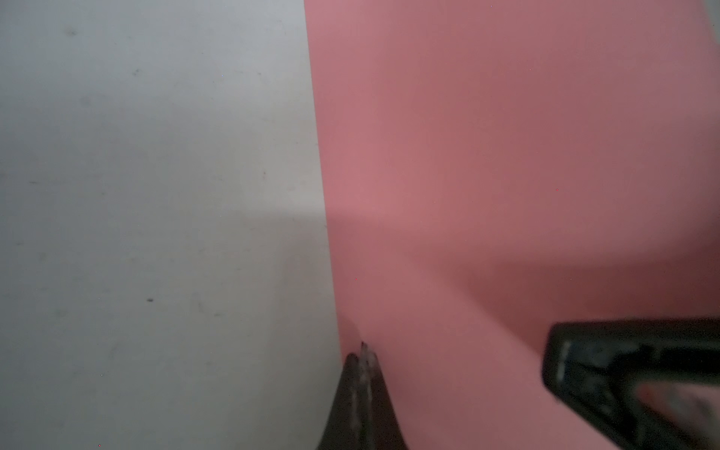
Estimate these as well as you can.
<question>camera to the paper at (487,155) distance pls</question>
<answer>around 9.6 centimeters</answer>
<question>does the spot at (150,161) sit further than 19 centimeters away from the lens
Yes or no?</question>
<answer>no</answer>
<question>Quick one: depth of the spot at (406,323)?</question>
<answer>around 9.7 centimeters</answer>
<question>What is the distance between the camera and the spot at (353,321)?</question>
<answer>around 9.4 centimeters</answer>
<question>Measure how far the spot at (186,184) and the spot at (408,206) are from each other.</question>
<answer>around 8.2 centimeters</answer>
<question>Find the distance between the spot at (409,135) and the camera.</question>
<answer>around 9.8 centimeters</answer>
